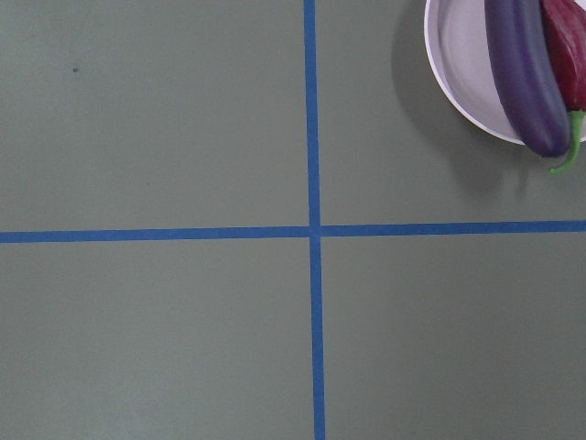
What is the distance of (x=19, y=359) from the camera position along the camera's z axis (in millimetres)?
400

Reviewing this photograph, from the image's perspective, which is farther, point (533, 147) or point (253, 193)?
point (253, 193)

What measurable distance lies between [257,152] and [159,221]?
0.110 meters

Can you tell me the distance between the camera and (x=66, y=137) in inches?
15.42

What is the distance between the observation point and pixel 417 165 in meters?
0.378

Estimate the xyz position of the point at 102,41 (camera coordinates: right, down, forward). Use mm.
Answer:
(-175, -165, 388)

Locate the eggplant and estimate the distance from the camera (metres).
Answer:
[522, 73], 0.321 metres

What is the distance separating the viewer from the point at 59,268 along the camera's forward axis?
0.395 metres

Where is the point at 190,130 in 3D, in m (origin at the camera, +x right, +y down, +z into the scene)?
(-0.093, -0.083, 0.386)

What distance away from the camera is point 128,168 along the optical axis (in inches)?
15.34

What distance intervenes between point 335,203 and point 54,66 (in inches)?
11.32

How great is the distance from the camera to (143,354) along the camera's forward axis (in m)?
0.394

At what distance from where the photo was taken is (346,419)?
1.273 feet

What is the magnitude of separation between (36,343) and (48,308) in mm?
35

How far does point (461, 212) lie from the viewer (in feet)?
1.241

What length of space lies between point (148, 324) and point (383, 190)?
0.811ft

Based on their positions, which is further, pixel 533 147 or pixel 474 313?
pixel 474 313
